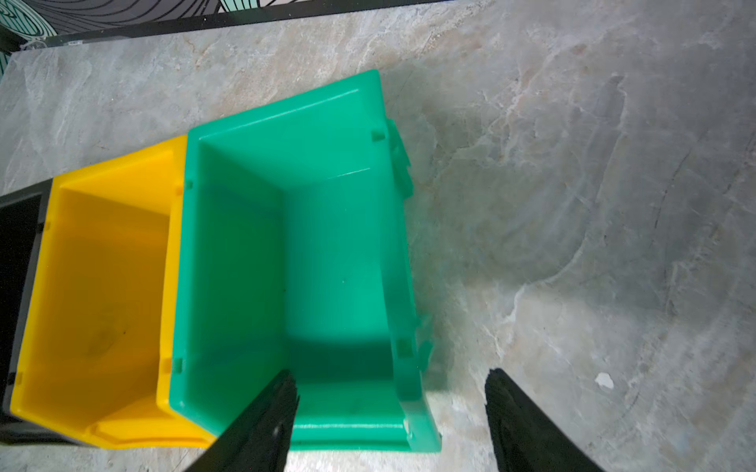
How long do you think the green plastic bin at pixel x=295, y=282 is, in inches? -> 7.1
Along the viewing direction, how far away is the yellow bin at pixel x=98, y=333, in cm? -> 18.6
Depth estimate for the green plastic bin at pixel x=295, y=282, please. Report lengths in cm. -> 20.8
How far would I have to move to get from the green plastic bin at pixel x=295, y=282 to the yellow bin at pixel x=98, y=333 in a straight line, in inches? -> 5.4
